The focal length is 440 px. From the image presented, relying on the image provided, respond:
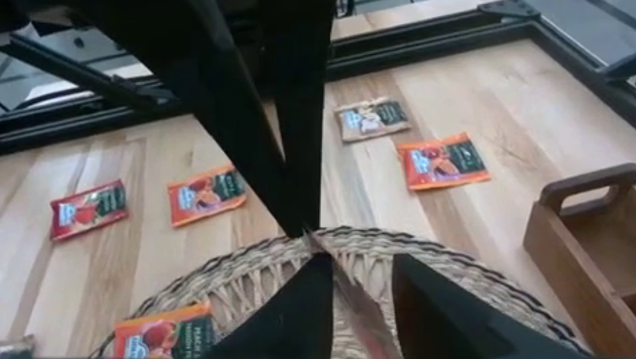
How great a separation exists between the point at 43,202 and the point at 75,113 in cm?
15.0

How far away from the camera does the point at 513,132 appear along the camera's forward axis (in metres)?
0.439

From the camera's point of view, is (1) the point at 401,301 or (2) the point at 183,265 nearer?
(1) the point at 401,301

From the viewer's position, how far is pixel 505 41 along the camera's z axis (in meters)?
0.562

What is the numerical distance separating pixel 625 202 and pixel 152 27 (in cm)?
34.4

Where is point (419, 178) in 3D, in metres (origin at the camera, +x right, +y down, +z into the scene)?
(0.094, -0.001, 0.406)

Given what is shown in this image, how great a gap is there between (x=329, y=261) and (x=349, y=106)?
1.374 ft

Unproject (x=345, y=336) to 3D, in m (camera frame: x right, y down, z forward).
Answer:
(0.019, 0.111, 0.306)

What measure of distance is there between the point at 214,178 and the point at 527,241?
30.1 cm

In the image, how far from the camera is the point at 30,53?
0.481 m

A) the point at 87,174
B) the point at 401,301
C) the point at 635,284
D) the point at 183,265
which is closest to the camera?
the point at 401,301

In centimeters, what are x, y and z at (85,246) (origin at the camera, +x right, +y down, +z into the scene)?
(-22.2, 6.4, 41.5)

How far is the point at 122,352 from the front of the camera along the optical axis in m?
0.318

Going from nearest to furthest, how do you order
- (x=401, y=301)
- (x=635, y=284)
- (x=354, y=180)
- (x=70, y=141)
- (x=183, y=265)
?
1. (x=401, y=301)
2. (x=635, y=284)
3. (x=183, y=265)
4. (x=354, y=180)
5. (x=70, y=141)

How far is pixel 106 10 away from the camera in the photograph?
86mm

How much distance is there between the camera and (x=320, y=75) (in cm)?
10.2

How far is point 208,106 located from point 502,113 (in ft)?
1.403

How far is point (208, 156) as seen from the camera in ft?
1.599

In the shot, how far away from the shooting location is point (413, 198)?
396mm

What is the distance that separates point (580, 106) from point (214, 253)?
0.397 meters

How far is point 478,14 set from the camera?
59.2 cm

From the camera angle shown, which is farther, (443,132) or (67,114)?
(67,114)

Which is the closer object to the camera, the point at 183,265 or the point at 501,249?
the point at 501,249
